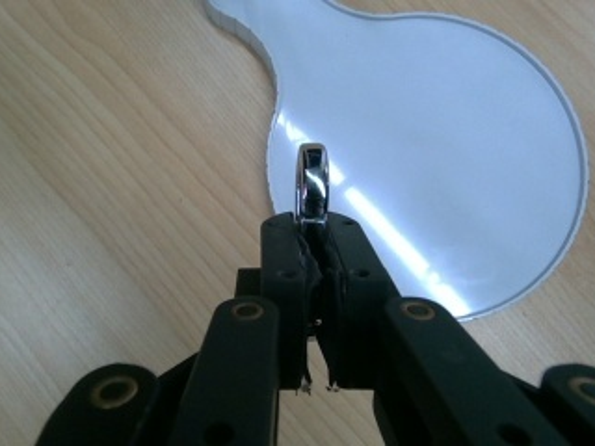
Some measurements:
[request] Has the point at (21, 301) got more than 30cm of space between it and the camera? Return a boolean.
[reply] false
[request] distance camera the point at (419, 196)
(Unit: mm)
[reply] about 218mm
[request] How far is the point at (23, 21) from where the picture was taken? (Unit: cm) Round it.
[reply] about 23cm
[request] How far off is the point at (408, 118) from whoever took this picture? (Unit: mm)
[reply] about 223mm
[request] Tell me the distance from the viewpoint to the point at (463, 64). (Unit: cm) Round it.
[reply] about 23cm
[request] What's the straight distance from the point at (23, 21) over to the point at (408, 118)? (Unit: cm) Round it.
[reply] about 24cm
